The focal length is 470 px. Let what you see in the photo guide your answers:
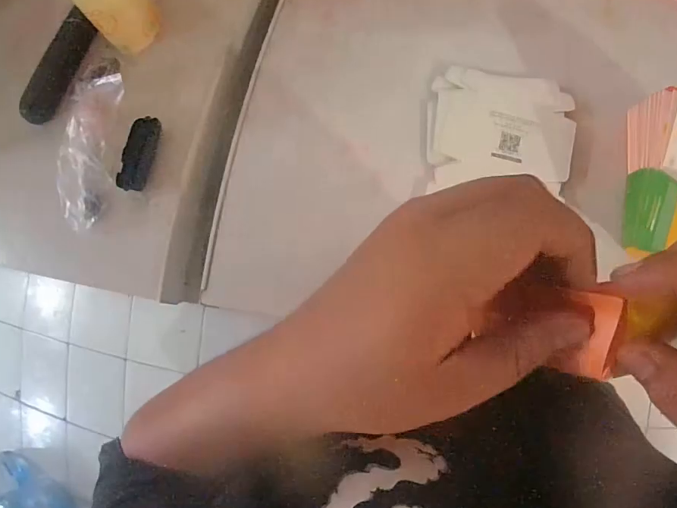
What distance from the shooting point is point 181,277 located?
2.206 ft

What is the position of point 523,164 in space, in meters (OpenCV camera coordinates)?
(0.238, -0.121, 0.567)

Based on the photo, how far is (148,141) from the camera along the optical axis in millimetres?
656

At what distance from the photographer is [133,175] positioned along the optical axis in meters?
0.656

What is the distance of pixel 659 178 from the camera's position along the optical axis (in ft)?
1.520

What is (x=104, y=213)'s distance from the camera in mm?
644

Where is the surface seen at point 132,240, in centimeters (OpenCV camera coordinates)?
(-31.6, -2.5, 65.4)

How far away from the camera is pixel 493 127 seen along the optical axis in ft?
1.925

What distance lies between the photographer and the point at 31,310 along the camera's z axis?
1.684 meters

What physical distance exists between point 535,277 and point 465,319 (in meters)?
0.030

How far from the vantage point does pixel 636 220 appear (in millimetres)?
505

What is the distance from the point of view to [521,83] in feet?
1.940

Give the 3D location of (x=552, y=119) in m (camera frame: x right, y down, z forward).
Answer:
(0.285, -0.191, 0.573)
